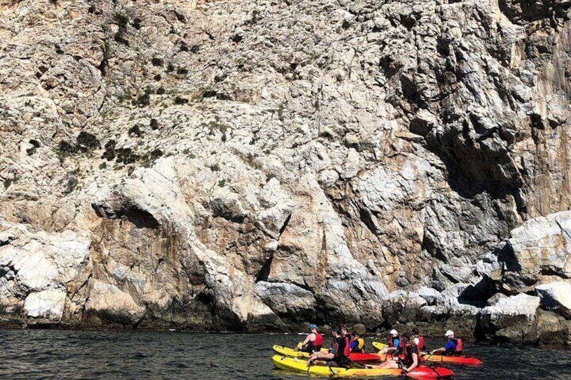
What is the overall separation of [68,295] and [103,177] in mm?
10161

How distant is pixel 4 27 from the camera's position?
2080 inches

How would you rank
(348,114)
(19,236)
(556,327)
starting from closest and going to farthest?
(556,327)
(19,236)
(348,114)

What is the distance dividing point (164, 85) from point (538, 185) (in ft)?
112

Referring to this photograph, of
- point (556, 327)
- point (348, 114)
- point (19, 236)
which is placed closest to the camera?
point (556, 327)

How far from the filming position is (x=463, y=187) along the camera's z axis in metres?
41.1

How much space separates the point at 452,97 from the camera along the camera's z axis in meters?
41.2

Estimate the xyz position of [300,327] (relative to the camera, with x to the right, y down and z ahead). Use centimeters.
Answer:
(102, 922, 3841)

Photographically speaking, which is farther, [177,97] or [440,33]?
[177,97]

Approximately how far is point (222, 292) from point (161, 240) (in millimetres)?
5482

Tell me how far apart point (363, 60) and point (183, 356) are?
29911 mm

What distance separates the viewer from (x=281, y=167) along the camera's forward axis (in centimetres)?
4266

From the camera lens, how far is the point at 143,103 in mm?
51594

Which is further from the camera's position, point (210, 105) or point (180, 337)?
point (210, 105)

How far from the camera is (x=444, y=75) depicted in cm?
4212

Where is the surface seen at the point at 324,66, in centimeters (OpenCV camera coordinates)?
(332, -1062, 4903)

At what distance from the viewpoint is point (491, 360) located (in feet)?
86.0

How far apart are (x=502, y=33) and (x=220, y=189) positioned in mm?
22936

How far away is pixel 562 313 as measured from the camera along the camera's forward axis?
31312mm

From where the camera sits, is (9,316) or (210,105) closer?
(9,316)

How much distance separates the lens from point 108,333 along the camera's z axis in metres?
33.4

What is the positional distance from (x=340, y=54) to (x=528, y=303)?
2614 cm

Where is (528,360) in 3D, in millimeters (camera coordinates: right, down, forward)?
(10967, 7706, 25781)
